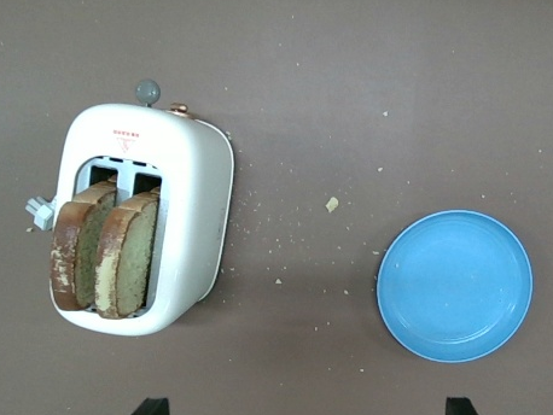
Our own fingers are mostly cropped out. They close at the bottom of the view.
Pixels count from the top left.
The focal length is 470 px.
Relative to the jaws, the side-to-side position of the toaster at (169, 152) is 5.7 in to the left.
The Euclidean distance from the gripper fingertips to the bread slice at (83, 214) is 12.2 in.
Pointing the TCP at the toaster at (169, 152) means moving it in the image up.
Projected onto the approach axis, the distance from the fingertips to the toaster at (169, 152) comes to 10.9 in.
